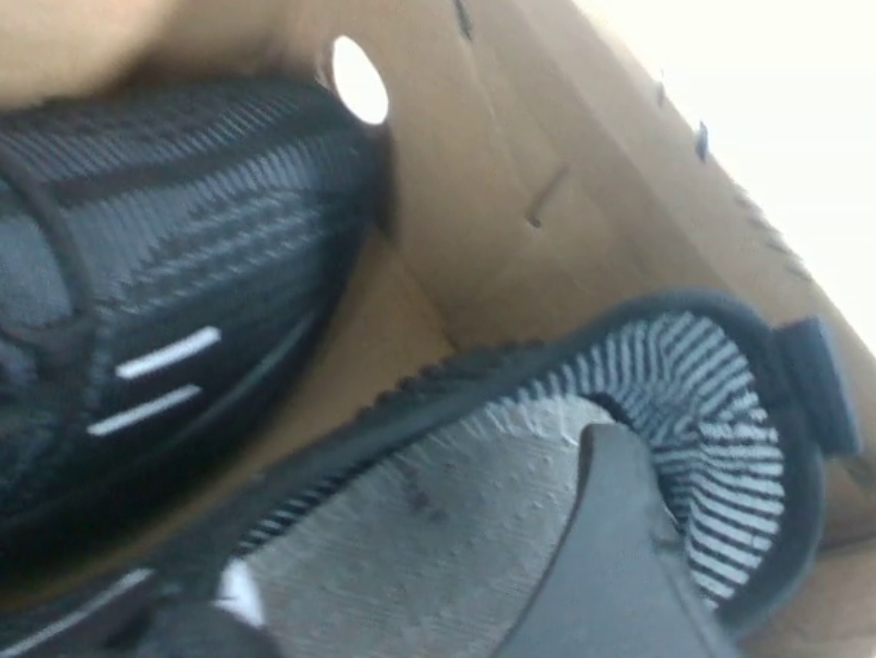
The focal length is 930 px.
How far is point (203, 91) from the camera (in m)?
0.232
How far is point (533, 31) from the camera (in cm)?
19.8
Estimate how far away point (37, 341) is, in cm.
17.1
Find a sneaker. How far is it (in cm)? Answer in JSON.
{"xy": [182, 222], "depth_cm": 20.1}
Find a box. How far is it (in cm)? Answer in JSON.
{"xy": [556, 194], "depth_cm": 21.6}
